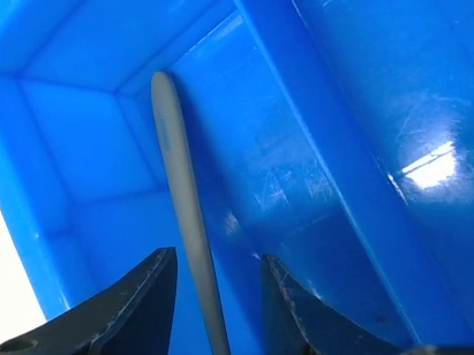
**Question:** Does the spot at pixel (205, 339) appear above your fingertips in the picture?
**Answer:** No.

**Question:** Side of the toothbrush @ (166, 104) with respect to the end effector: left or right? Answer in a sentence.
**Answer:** To grasp the toothbrush @ (166, 104), the jaws have to slide left.

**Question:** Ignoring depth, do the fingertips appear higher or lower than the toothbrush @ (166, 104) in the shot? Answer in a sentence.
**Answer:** The fingertips are lower in the shot.

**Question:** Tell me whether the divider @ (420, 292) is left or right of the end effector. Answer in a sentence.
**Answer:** The divider @ (420, 292) lies to the gripper's right.

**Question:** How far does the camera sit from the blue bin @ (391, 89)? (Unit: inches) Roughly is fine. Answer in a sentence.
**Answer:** Seen from the camera, the blue bin @ (391, 89) lies at a depth of 6 in.

